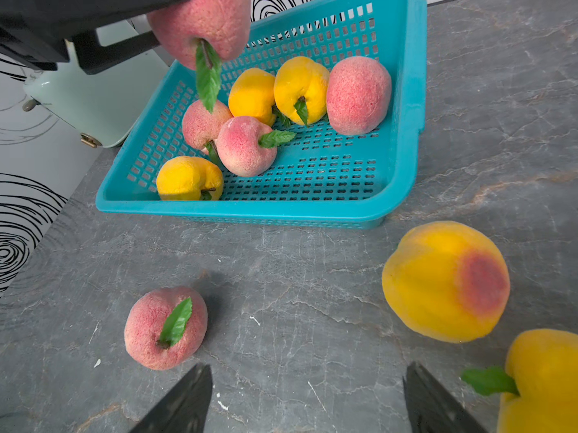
Prompt: Relative to my gripper, is the teal basket @ (337, 180) on the left or the right?
Response: Right

Prompt: Project the fingertip-to-pink peach @ (156, 304) vector onto the approach axis: how long is it, in millimetres? Roughly is fine.
Response: 115 millimeters

Prompt: Work out how far left or right the pink peach @ (156, 304) is from the claw. In millimetres, please. Roughly is fine.
Response: Left by 146 millimeters

